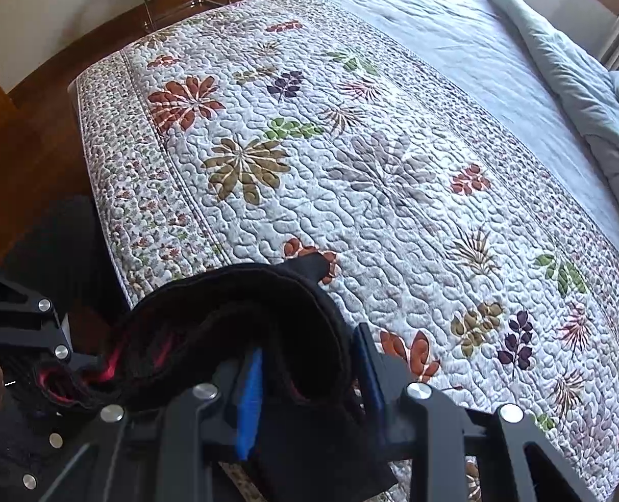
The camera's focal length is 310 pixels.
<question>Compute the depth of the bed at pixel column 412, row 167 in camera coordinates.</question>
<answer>48.7 cm.</answer>
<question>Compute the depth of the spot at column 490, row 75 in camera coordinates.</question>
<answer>66.2 cm.</answer>
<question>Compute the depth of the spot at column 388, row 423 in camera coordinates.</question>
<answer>6.9 cm.</answer>
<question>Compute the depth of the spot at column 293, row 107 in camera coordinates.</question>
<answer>53.7 cm.</answer>
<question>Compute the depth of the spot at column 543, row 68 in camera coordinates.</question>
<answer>67.5 cm.</answer>
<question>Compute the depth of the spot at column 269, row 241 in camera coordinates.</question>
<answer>42.6 cm.</answer>
